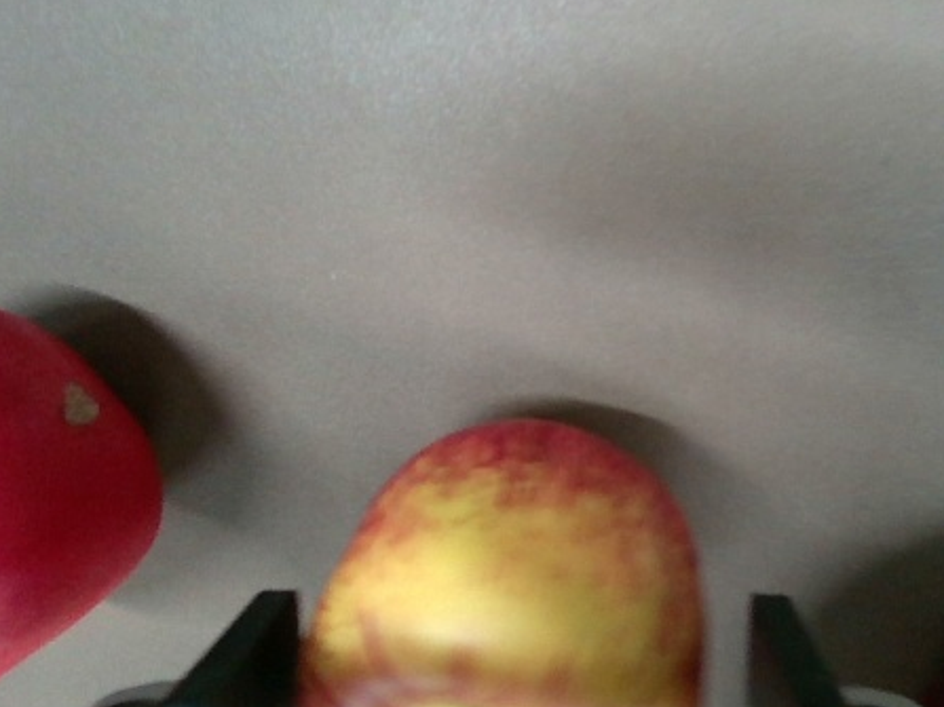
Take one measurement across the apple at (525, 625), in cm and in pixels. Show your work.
Real size: about 6.1 cm
Opposite edges: (311, 625), (702, 625)
Apparent size = 702 - 311 = 391 px
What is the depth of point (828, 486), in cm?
17.0
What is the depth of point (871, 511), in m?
0.170
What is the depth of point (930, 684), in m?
0.180
